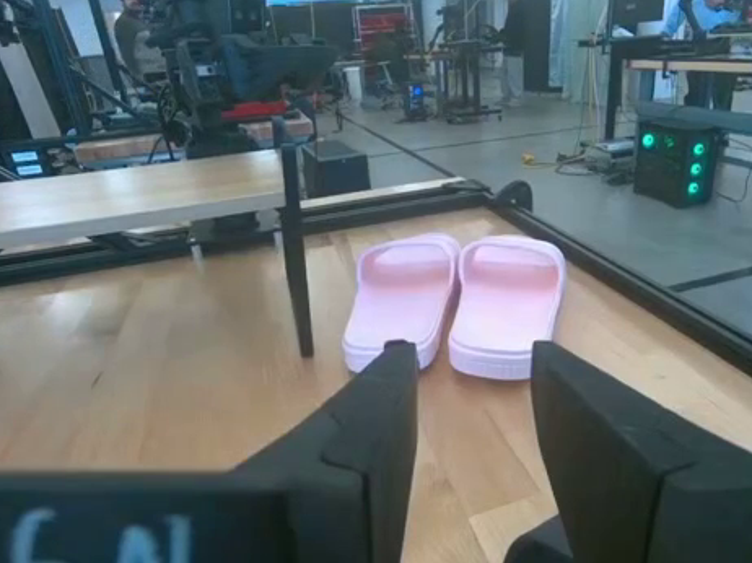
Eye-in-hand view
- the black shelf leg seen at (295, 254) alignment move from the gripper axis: 5 inches left, then 3 inches down
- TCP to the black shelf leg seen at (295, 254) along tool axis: 12 inches
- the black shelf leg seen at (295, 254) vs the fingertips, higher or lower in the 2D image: higher
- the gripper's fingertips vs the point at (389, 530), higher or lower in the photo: higher
